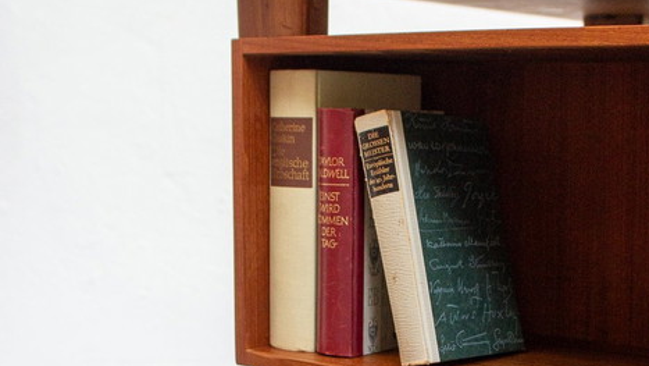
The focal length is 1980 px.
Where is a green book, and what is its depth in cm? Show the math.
Location: (441, 234)
Opposite edges: (407, 112), (469, 356)
Apparent size = √((469 - 407)² + (356 - 112)²) = 252 px
Actual size ≈ 19.4 cm
Distance = focal length × actual size / apparent size = 1980 × 19.4 / 252 = 152.4 cm
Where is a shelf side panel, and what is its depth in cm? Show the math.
Location: (252, 203)
Opposite edges: (249, 362), (252, 59)
Apparent size = √((252 - 249)² + (362 - 59)²) = 303 px
Actual size ≈ 24.0 cm
Distance = focal length × actual size / apparent size = 1980 × 24.0 / 303 = 156.8 cm
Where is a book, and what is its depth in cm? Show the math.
Location: (303, 183)
Opposite edges: (273, 344), (334, 71)
Apparent size = √((334 - 273)² + (344 - 71)²) = 280 px
Actual size ≈ 22.1 cm
Distance = focal length × actual size / apparent size = 1980 × 22.1 / 280 = 156.3 cm
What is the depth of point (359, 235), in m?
1.541
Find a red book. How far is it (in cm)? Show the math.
Location: (348, 248)
Opposite edges: (337, 109), (356, 354)
Apparent size = √((356 - 337)² + (354 - 109)²) = 246 px
Actual size ≈ 19.2 cm
Distance = focal length × actual size / apparent size = 1980 × 19.2 / 246 = 154.5 cm
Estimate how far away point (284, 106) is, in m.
1.554
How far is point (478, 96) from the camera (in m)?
1.786
